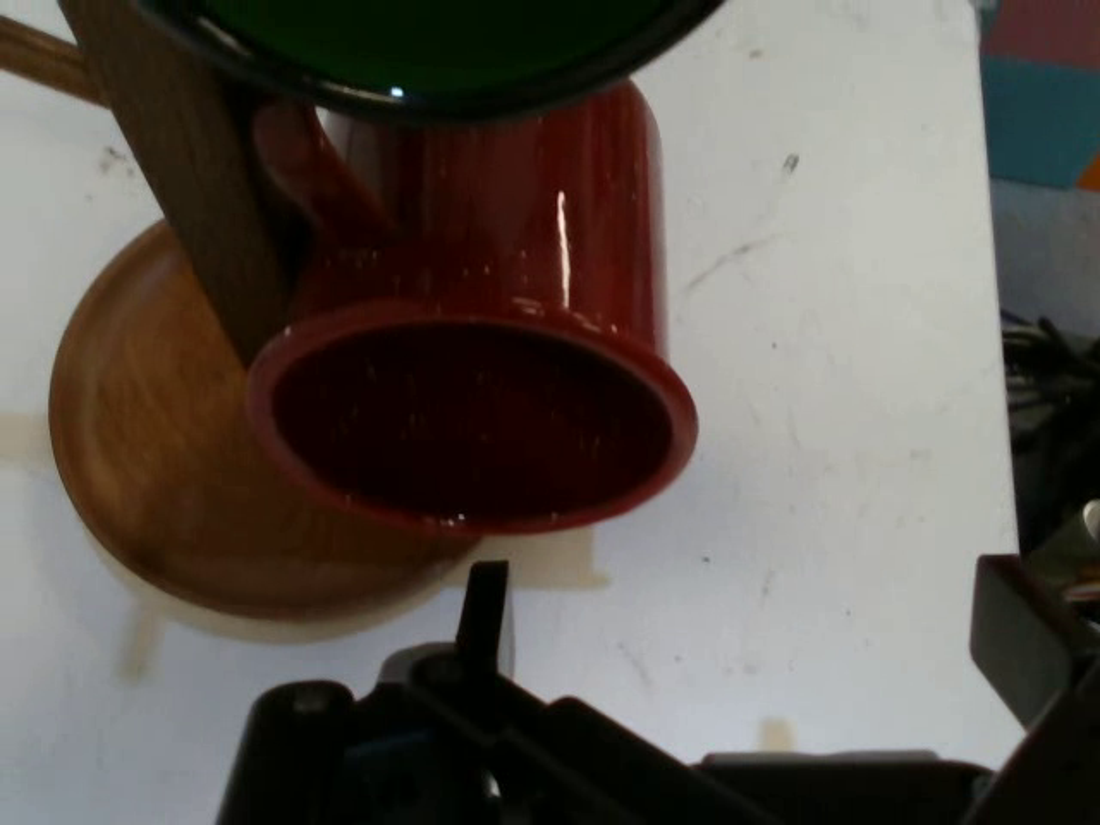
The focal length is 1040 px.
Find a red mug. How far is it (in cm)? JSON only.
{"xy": [468, 377], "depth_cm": 29.0}
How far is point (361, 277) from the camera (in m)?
0.206
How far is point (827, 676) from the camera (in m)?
0.298
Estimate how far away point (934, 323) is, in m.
0.345
